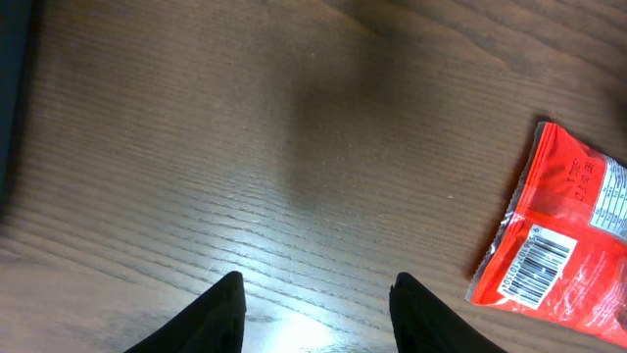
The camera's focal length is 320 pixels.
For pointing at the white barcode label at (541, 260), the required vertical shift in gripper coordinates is down.
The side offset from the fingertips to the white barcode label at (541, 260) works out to 0.127 m to the right.
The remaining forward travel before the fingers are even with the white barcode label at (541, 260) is 0.067 m.
